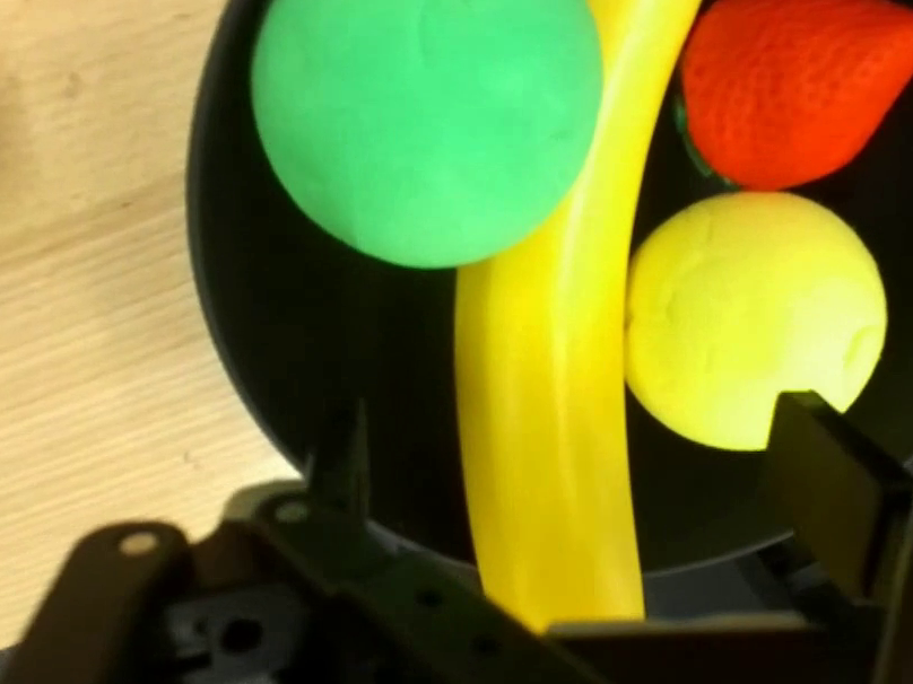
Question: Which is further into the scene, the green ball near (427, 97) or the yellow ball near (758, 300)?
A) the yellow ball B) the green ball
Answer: A

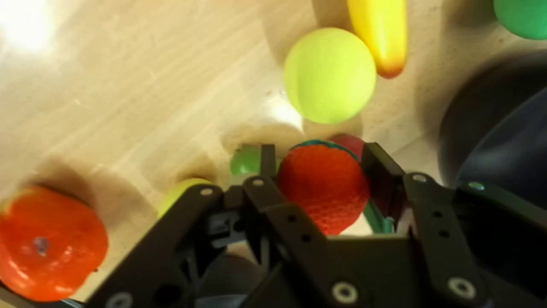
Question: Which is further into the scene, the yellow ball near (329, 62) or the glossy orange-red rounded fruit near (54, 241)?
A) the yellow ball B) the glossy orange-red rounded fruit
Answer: B

